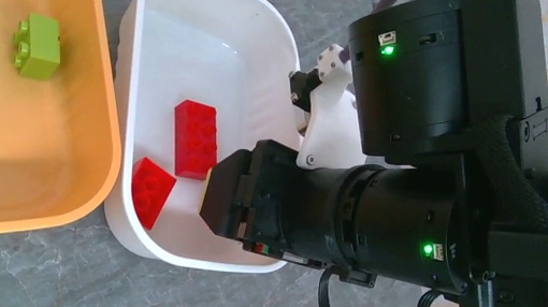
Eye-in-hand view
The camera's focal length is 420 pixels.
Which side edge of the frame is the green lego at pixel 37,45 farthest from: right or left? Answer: right
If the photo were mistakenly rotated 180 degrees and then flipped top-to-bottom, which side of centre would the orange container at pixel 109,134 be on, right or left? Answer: right
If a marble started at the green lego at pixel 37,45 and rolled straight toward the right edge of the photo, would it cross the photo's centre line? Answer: yes
